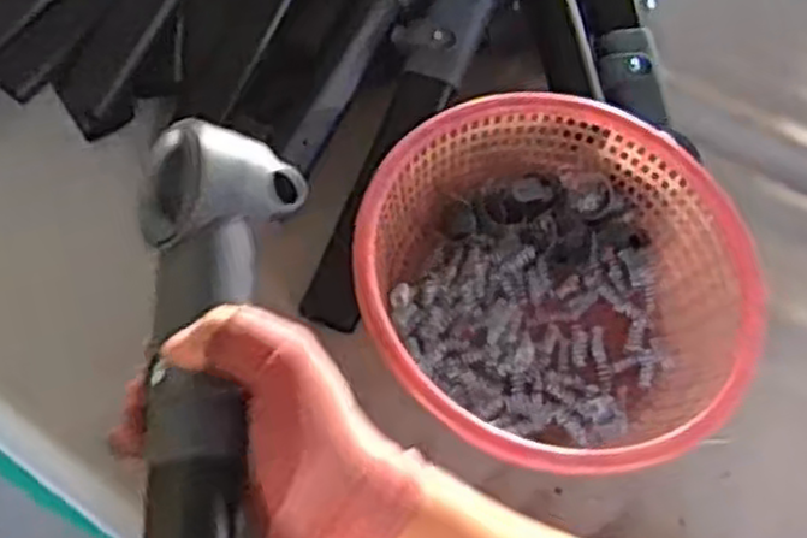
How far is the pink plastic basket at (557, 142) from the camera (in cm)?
74.2
